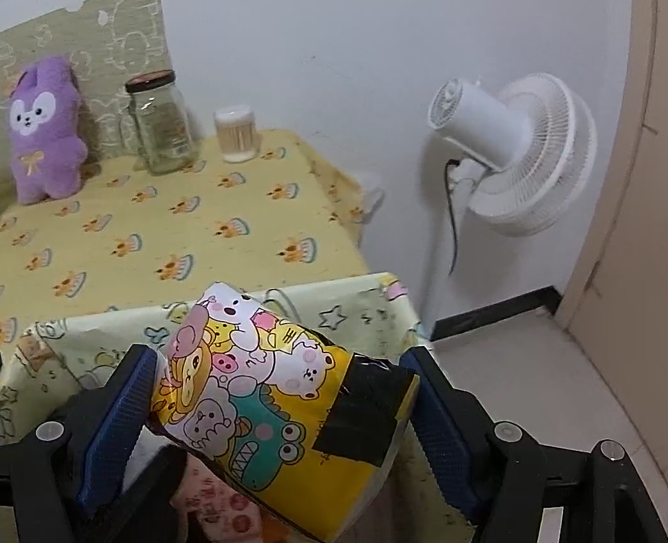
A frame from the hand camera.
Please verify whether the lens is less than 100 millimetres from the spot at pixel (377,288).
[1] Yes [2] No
[2]
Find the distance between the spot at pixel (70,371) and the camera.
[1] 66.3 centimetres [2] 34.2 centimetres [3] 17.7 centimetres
[3]
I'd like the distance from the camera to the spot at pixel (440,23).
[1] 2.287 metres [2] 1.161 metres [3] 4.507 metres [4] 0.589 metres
[4]
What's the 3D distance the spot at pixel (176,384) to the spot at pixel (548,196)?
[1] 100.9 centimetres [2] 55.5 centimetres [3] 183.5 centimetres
[2]
